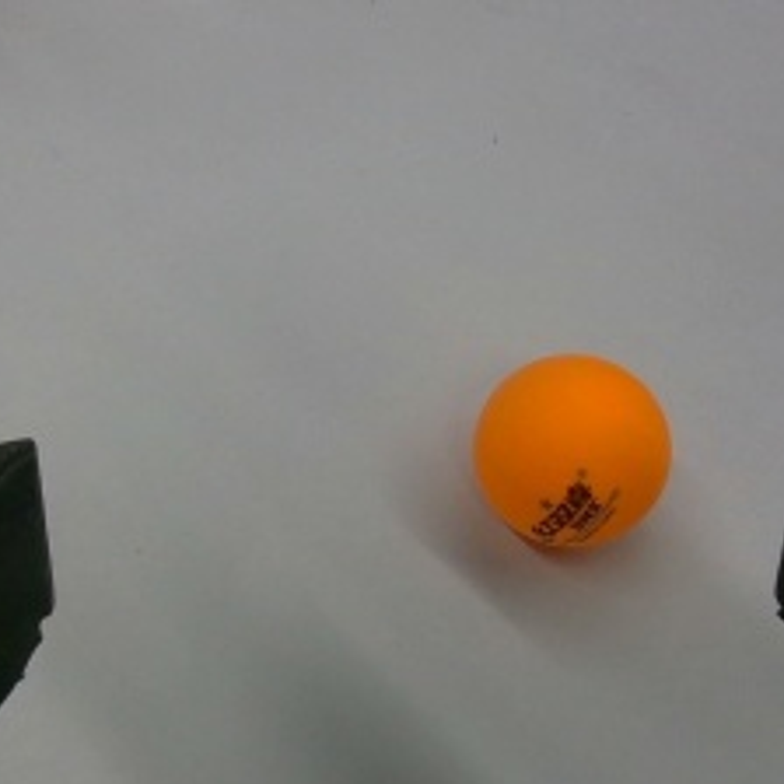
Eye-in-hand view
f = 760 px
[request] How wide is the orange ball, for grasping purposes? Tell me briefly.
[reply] 3.8 cm wide.
